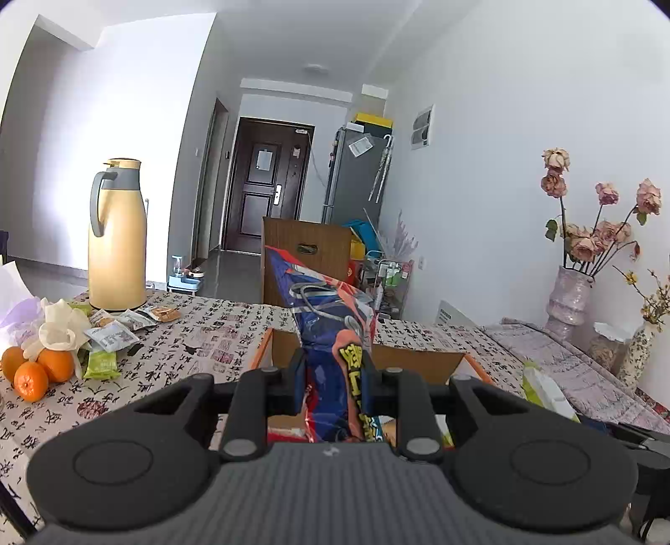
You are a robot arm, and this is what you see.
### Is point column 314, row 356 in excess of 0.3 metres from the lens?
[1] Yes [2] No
[2] No

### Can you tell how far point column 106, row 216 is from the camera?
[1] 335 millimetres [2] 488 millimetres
[2] 488 millimetres

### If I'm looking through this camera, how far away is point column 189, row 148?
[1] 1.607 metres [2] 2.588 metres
[2] 2.588 metres

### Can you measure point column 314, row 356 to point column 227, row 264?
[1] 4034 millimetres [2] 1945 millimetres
[1] 4034 millimetres

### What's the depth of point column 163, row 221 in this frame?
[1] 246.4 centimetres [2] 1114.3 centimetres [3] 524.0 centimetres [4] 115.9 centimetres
[1] 246.4 centimetres

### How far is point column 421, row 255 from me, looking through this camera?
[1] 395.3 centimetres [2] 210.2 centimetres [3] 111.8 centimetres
[2] 210.2 centimetres

